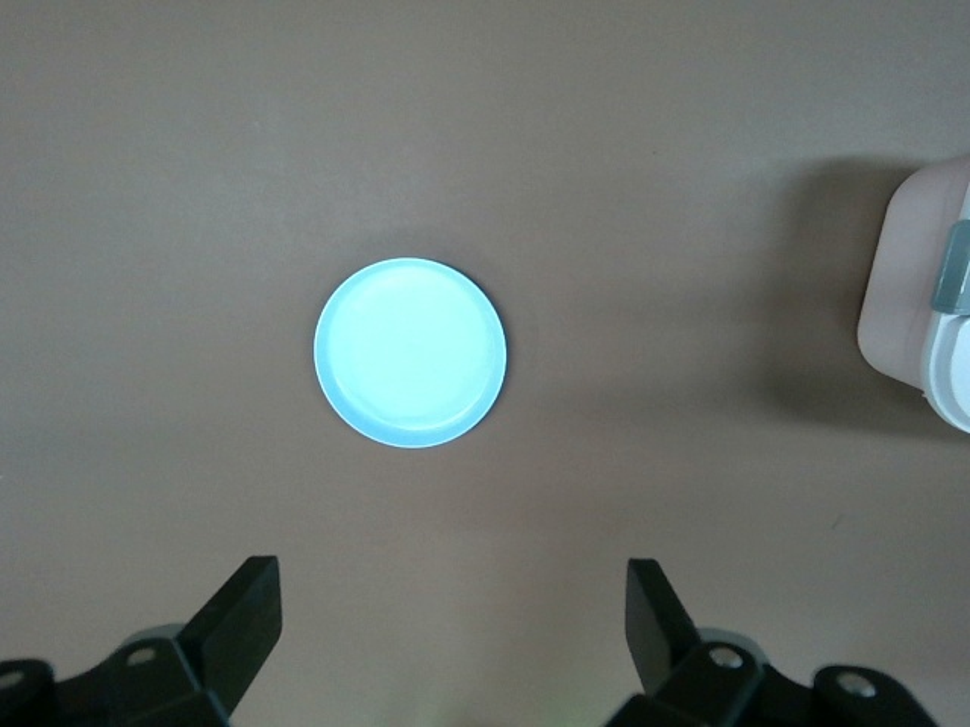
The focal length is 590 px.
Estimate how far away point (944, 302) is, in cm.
41.2
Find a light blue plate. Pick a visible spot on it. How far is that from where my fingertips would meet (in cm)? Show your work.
Where the fingertips would meet: pixel (453, 591), depth ≈ 16.4 cm
Light blue plate: pixel (409, 341), depth ≈ 57.8 cm
Forward = object depth - fingertip depth = 57.8 - 16.4 = 41.4 cm
Right of the fingertips ≈ -6.8 cm
Down from the fingertips ≈ -9.0 cm
Straight-line distance = √(forward² + right² + down²) = √(41.4² + (-6.8)² + (-9.0)²) = 42.9 cm
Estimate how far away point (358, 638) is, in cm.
65.2
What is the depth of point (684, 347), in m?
0.577
